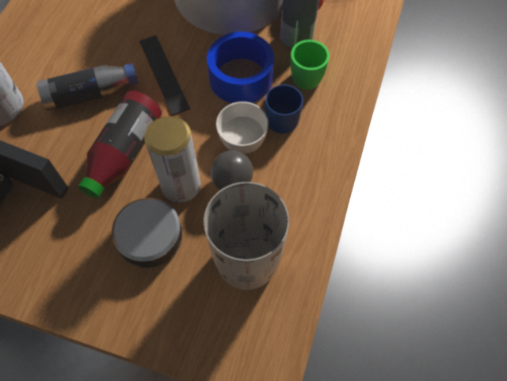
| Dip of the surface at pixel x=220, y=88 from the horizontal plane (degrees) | 90 degrees |
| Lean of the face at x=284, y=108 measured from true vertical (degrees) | 89 degrees |
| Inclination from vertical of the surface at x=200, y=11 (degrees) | 0 degrees |
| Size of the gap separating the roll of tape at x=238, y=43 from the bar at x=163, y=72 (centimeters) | 4.2 cm |
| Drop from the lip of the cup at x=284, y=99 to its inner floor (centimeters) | 4.1 cm |
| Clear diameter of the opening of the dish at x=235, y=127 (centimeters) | 6.9 cm |
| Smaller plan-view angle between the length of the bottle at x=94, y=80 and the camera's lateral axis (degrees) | 18 degrees |
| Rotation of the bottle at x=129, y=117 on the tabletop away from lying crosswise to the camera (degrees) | 67 degrees |
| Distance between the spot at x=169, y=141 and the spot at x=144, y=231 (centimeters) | 12.7 cm |
